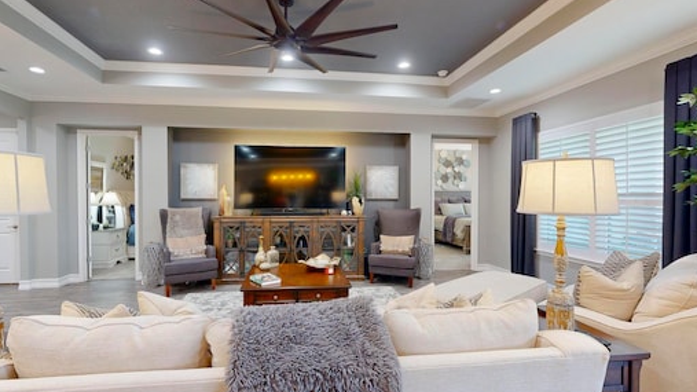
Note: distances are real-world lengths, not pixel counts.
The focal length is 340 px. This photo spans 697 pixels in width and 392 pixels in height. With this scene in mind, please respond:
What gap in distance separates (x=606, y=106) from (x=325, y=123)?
3.28 m

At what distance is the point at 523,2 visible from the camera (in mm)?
2904

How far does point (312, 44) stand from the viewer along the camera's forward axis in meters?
2.73

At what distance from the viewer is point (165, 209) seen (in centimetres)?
442

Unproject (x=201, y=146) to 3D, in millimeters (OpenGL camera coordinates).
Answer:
(-2263, 758, -5120)

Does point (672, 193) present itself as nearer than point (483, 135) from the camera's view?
Yes

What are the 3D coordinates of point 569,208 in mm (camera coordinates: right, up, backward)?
(956, -53, -1559)

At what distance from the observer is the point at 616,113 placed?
144 inches

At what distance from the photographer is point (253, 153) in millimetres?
4946

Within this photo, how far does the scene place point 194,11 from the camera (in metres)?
2.90

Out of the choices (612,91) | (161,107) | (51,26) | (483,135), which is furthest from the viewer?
(483,135)

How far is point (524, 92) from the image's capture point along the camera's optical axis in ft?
14.9

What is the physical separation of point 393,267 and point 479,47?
109 inches

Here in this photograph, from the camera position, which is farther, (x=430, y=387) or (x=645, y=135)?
(x=645, y=135)

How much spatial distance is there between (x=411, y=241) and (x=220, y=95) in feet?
10.8

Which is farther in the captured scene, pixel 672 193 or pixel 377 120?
pixel 377 120

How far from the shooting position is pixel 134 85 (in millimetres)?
4002

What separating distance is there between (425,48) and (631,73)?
6.48 feet

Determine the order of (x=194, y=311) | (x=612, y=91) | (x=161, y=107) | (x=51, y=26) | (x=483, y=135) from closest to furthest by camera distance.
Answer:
(x=194, y=311), (x=51, y=26), (x=612, y=91), (x=161, y=107), (x=483, y=135)

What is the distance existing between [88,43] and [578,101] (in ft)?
17.6

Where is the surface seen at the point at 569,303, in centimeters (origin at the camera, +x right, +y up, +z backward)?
(96, -47, -156)

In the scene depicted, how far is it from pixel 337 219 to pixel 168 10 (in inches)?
123

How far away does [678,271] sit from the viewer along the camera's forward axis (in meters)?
1.88
